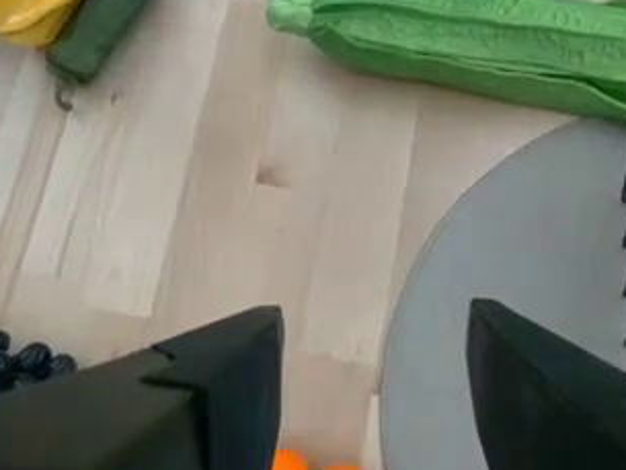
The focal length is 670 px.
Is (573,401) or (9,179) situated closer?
(573,401)

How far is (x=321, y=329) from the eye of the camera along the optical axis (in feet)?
1.30

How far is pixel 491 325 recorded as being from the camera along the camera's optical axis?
0.10 meters

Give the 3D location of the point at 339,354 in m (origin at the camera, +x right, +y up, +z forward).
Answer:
(0.015, -0.070, 0.392)

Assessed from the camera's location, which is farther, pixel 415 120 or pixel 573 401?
pixel 415 120

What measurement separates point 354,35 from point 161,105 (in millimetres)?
141

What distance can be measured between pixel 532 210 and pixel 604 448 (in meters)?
0.36

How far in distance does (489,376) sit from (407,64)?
34.3 cm

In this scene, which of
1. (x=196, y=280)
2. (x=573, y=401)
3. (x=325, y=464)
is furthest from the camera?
(x=196, y=280)

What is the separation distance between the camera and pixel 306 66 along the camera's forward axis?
450mm

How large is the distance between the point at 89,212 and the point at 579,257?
1.013 ft

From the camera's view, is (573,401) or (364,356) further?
(364,356)

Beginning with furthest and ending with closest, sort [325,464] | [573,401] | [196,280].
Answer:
[196,280] → [325,464] → [573,401]

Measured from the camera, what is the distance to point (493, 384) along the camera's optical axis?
0.09 m

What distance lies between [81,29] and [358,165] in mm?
208

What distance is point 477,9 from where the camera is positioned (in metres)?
0.39

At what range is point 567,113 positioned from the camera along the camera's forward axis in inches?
16.57

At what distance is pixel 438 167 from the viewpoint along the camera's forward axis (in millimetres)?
420

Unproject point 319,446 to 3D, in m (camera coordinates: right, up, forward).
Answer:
(0.003, -0.120, 0.378)

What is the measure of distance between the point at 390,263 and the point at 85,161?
0.710ft

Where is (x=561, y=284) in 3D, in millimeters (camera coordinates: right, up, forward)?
(145, -29, 391)

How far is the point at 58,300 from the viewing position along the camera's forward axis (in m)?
0.42

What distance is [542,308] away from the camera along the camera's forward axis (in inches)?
15.25
